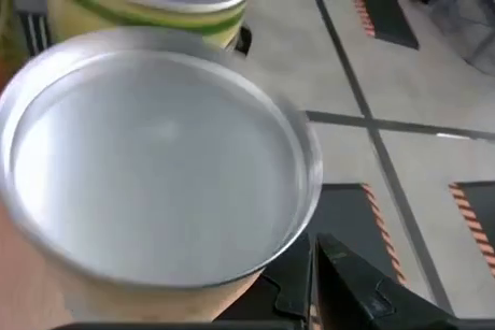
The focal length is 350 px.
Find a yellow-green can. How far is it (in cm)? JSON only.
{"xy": [210, 17], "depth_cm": 10.7}
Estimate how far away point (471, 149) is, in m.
2.091
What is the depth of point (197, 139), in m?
0.093
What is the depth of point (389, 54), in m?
2.291
